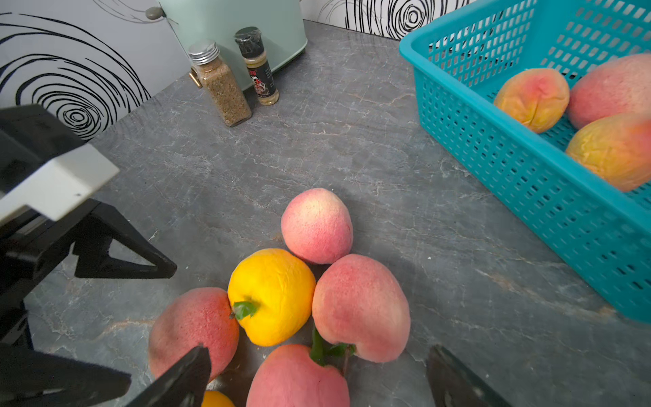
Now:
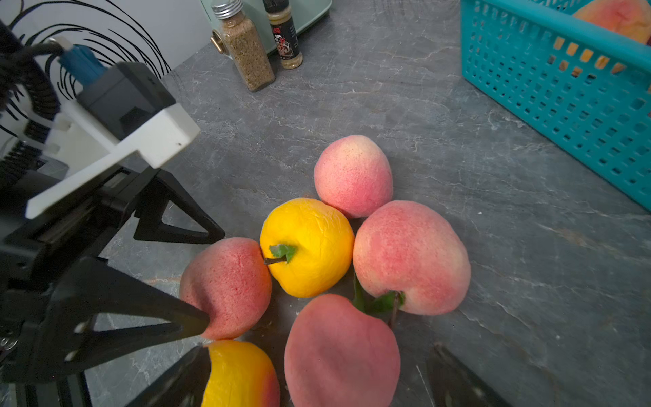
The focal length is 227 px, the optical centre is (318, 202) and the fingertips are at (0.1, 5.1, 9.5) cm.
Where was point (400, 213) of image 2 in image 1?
[351, 272]
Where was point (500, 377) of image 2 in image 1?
out of view
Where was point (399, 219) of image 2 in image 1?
[349, 279]
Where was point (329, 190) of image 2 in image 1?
[293, 242]
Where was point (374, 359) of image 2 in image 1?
out of view
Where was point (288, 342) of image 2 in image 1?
[249, 394]
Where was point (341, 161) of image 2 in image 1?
[304, 218]
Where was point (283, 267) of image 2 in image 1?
[248, 319]
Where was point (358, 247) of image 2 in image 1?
[315, 301]
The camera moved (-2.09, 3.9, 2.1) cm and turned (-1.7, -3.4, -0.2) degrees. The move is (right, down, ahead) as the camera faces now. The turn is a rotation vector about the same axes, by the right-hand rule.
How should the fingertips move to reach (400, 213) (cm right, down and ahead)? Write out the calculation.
Match in image 1: (351, 272)
Lens distortion: small, but non-square pixels can throw off triangulation
Estimated depth ≈ 15.8 cm
Right of the camera = (x - centre x) * depth / focal length = (400 - 318) * 15.8 / 227 = 5.7 cm
Down from the camera = (y - centre y) * depth / focal length = (213 - 202) * 15.8 / 227 = 0.8 cm
Offset = (right, down, depth) - fingertips = (5.7, 0.8, 15.8) - (0.1, 5.1, 9.5) = (5.6, -4.3, 6.3) cm
Between the fingers? no
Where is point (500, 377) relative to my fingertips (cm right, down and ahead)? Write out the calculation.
Match in image 1: out of view, so can't triangulate
Estimated depth ≈ 15.9 cm
Right of the camera ≈ 12.8 cm
Down from the camera ≈ 11.5 cm
Offset = (right, down, depth) - fingertips = (12.8, 11.5, 15.9) - (0.1, 5.1, 9.5) = (12.7, 6.4, 6.4) cm
Between the fingers? no
